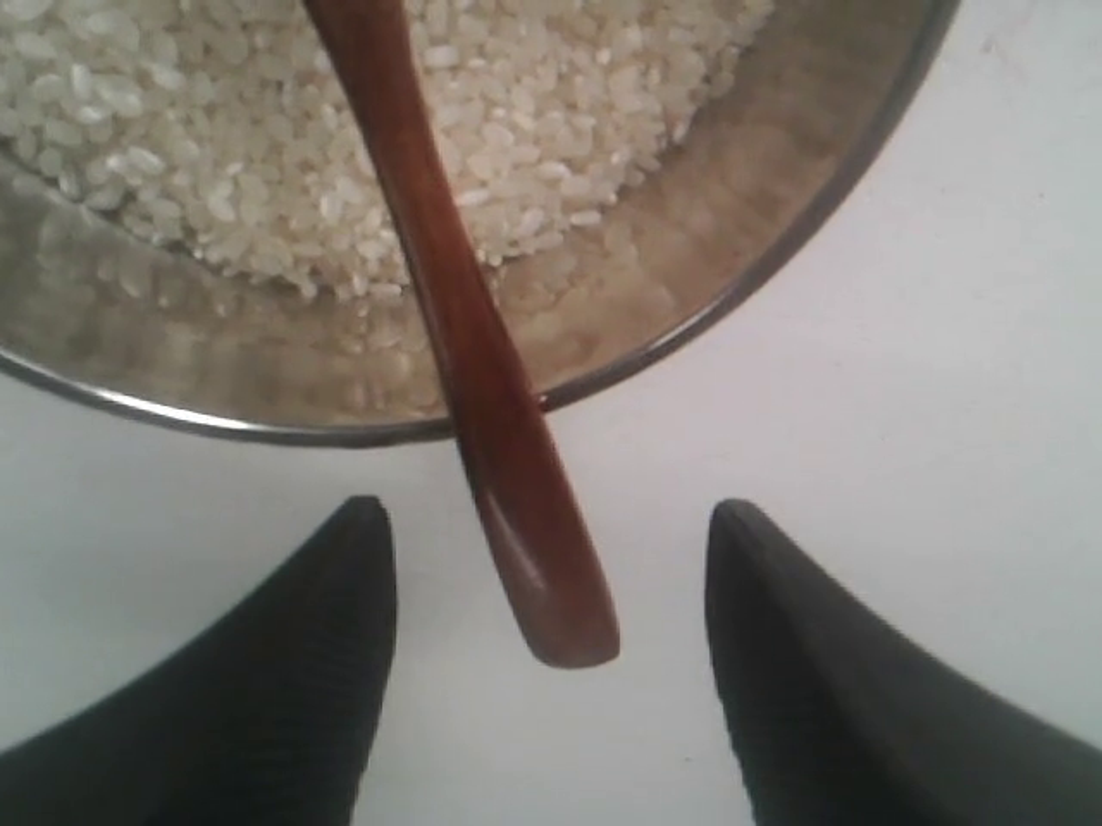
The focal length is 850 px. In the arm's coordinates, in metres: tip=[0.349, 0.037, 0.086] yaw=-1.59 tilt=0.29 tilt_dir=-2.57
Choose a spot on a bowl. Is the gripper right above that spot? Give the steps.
Bowl: at (116, 322)
Where the gripper would land: (482, 303)
Offset right in the picture: about -0.056 m
Offset up in the picture: about 0.033 m (measured in the arm's xy plane; from this camera angle, the point appears below the landing spot)
Picture right, in the arm's axes = (cos(yaw), sin(yaw)) = (cos(-1.59), sin(-1.59)) = (-0.019, -1.000)
Picture up, in the arm's axes = (-sin(yaw), cos(yaw)) = (1.000, -0.019)
Move = offset right * picture right + offset up * picture up = -0.056 * (-0.019, -1.000) + 0.033 * (1.000, -0.019) = (0.034, 0.055) m
New position = tip + move = (0.349, 0.037) + (0.034, 0.055) = (0.383, 0.092) m
Distance to move = sqrt(0.034^2 + 0.055^2) = 0.065 m
Lined up (within 0.02 m)? 0.065 >= 0.02, so no
